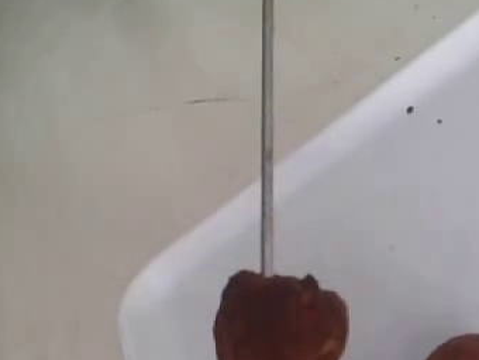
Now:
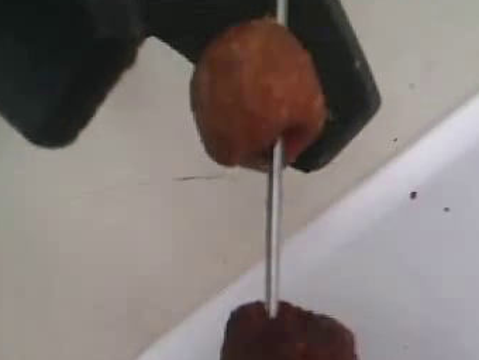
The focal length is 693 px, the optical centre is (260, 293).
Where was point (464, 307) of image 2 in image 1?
[448, 209]
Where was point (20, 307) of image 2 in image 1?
[37, 225]
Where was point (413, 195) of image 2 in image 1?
[409, 110]
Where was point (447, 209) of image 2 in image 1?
[439, 121]
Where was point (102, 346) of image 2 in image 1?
[114, 257]
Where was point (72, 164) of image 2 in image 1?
[87, 92]
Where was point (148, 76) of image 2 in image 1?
[162, 5]
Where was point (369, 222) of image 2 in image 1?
[367, 136]
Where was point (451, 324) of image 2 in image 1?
[435, 224]
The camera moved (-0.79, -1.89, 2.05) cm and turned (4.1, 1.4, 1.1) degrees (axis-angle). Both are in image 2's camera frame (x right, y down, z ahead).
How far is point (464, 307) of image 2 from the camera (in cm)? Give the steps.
Same point in image 1: (448, 209)
Lens distortion: small
With the camera's turn undone = (448, 209) rotated by (-4.1, -1.4, -1.1) degrees = (428, 256)
Disparity in y = 256 - 307 = -51 px
Pixels from centre = 256 - 293 = -37 px
Depth = (focal length · move down - pixels from centre · move ahead) / disparity = (693 · (-1.89) - (-37) · 2.05) / (-51) = (-1309.77 - (-75.85)) / (-51) = -1233.92 / (-51) = 24.2 cm
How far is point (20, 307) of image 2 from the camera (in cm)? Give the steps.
Same point in image 1: (37, 225)
Lens distortion: small
With the camera's turn undone = (37, 225) rotated by (-4.1, -1.4, -1.1) degrees = (18, 279)
Disparity in y = 279 - 307 = -28 px
Pixels from centre = 279 - 293 = -14 px
Depth = (focal length · move down - pixels from centre · move ahead) / disparity = (693 · (-1.89) - (-14) · 2.05) / (-28) = (-1309.77 - (-28.7)) / (-28) = -1281.07 / (-28) = 45.8 cm
